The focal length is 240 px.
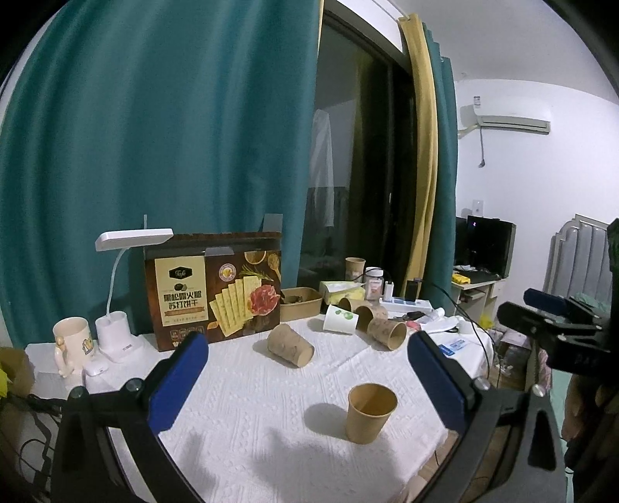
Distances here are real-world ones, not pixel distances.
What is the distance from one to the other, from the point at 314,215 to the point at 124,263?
1.348 m

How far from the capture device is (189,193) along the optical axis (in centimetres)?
53.7

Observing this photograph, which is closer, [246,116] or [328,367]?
[328,367]

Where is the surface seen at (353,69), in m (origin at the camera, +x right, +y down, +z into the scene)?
(0.347, -1.449, 1.315)

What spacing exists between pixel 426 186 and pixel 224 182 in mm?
993

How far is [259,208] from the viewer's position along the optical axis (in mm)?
671

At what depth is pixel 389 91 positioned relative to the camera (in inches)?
45.57

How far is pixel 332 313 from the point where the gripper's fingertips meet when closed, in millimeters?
505

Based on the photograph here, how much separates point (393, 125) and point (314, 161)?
25.58 inches

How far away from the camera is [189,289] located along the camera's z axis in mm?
478

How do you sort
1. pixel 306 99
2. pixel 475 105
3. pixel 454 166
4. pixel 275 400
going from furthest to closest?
pixel 475 105 > pixel 454 166 > pixel 306 99 > pixel 275 400

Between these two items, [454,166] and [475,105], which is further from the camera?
[475,105]

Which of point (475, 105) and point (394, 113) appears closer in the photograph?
point (394, 113)

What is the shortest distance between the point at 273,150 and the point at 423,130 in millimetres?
932

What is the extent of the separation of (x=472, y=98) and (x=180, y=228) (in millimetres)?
2775

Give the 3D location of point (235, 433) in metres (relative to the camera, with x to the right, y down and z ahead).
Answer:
(-0.112, 0.263, 0.287)

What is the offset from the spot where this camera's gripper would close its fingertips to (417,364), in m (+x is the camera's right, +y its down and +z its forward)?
(0.051, 0.011, -0.037)

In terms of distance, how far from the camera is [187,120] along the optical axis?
18.21 inches

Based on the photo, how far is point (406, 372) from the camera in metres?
0.460

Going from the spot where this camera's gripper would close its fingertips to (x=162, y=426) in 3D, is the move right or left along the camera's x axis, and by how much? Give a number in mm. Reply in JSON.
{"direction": "left", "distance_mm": 50}

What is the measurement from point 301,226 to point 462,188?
6.716 ft

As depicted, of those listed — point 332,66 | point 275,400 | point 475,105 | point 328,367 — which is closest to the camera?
point 275,400

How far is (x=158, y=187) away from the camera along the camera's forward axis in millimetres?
477

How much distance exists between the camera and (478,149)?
1.698 meters

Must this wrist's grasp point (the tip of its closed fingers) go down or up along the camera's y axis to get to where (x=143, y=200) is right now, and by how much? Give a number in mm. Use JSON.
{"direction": "up", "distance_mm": 188}

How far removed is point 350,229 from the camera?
5.030 ft

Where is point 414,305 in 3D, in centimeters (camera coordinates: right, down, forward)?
(37.5, 14.7, 76.4)
